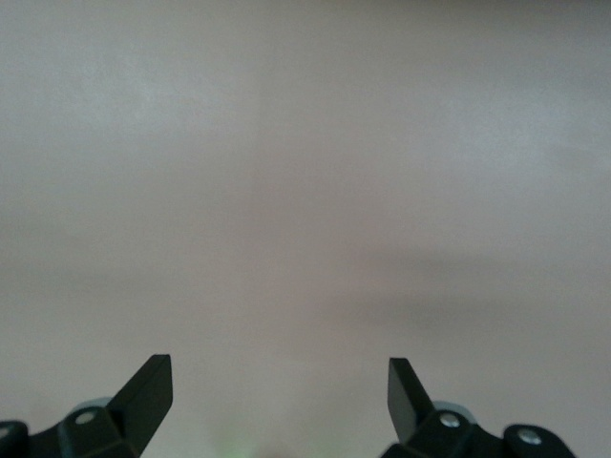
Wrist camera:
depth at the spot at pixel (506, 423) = 68.0 cm
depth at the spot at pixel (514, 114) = 57.2 cm
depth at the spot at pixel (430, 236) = 60.5 cm
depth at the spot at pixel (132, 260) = 59.6 cm
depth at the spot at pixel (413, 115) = 56.7 cm
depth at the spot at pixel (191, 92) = 54.9 cm
